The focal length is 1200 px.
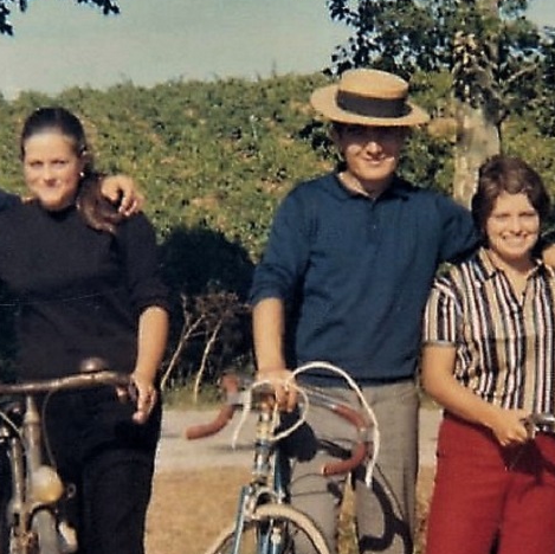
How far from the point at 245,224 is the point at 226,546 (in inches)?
199

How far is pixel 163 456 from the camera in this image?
22.6ft

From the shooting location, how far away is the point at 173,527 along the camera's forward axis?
18.9 ft

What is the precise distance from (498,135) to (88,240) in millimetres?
2818

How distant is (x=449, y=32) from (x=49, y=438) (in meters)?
2.85

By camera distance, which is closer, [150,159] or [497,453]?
[497,453]

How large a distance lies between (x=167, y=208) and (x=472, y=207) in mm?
5139

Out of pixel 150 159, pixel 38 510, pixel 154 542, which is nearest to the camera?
pixel 38 510

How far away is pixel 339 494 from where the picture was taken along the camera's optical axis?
348 centimetres

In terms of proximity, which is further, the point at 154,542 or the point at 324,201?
the point at 154,542

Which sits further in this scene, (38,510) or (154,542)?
(154,542)

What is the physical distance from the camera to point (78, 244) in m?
3.34

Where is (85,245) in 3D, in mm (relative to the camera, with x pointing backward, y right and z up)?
(-3340, -535, 88)

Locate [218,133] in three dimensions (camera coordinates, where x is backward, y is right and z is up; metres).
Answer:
(-7.43, -0.37, 0.90)

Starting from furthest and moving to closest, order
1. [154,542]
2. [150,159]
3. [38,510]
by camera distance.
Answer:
[150,159]
[154,542]
[38,510]

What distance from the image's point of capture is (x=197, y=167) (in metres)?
8.12

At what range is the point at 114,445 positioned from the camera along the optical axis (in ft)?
11.0

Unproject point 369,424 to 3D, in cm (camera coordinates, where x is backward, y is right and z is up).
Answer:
(-339, 26, -41)

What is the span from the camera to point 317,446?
135 inches

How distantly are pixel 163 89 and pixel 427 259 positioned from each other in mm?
3084

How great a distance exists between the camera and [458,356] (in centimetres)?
332

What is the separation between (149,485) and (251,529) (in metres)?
0.34

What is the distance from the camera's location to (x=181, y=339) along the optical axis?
7.28 m
